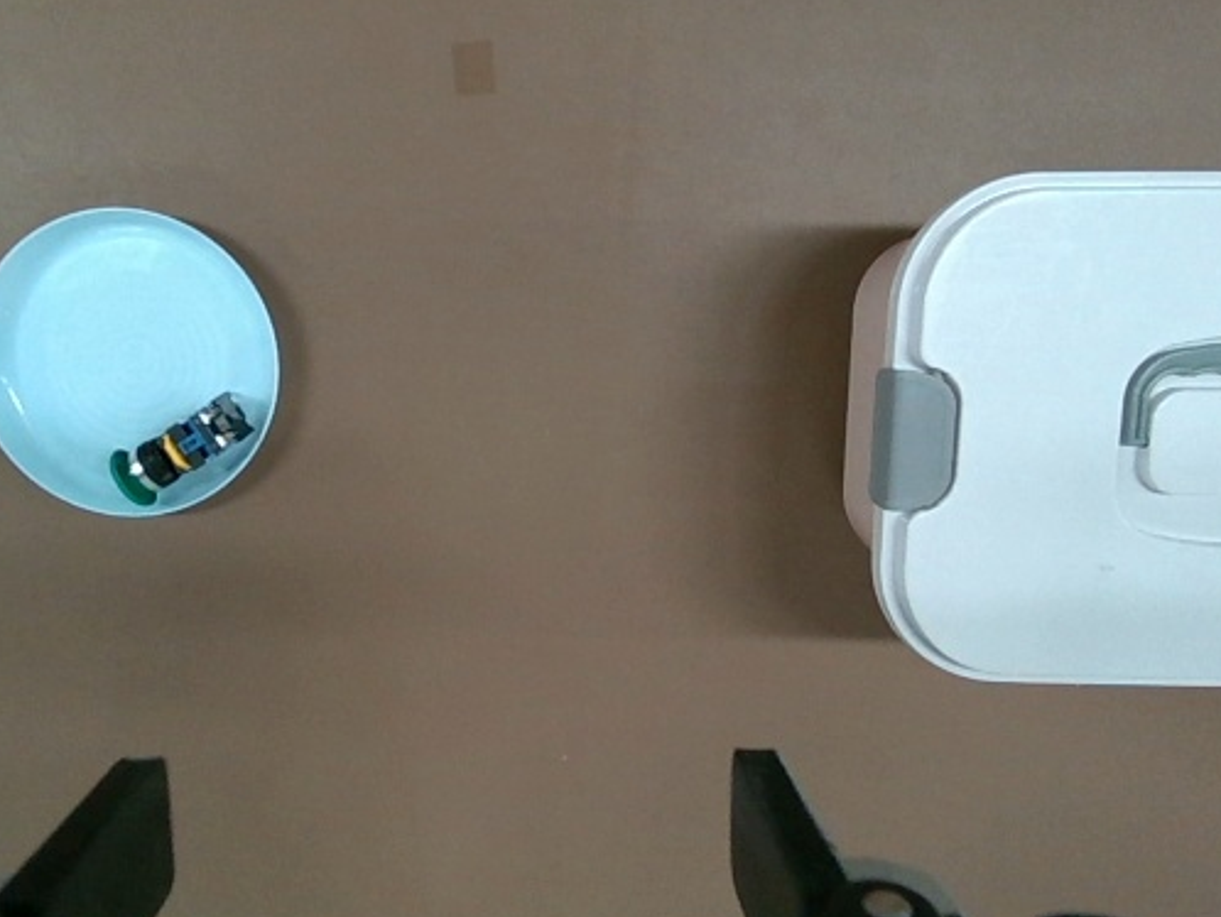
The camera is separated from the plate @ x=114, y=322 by 578mm.
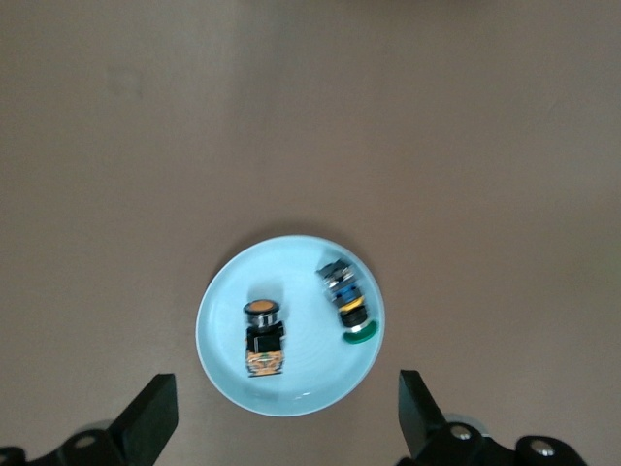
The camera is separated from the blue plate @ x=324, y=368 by 399mm.
